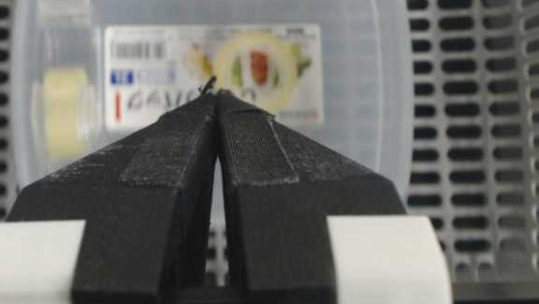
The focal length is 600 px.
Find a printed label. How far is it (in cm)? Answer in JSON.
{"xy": [159, 65], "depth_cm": 31.1}
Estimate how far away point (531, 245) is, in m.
0.088
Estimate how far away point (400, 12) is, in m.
0.318
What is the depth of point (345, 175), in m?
0.073
